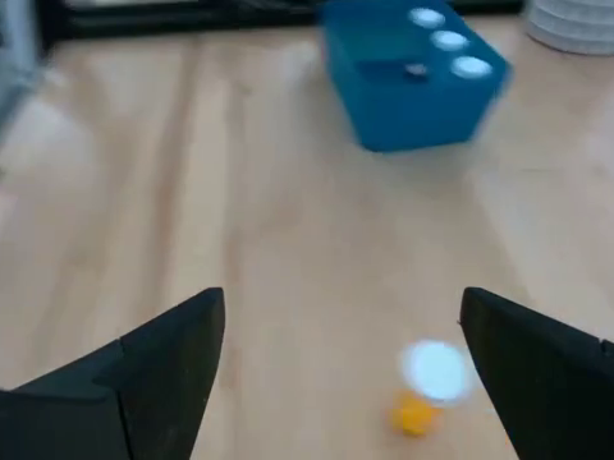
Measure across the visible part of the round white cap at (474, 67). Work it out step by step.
True span ~ 3.1 cm
Opposite edges: (452, 67), (491, 67)
Span in pixels = 491 - 452 = 39 px
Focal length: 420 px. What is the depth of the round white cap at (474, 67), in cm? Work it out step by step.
Depth = focal length * true span / span in pixels = 420 * 3.1 / 39 = 33.4 cm
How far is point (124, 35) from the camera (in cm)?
53.2
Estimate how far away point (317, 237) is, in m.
0.301
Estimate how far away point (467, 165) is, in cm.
35.0
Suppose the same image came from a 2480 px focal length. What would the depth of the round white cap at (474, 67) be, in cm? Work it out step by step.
Depth = focal length * true span / span in pixels = 2480 * 3.1 / 39 = 197.1 cm
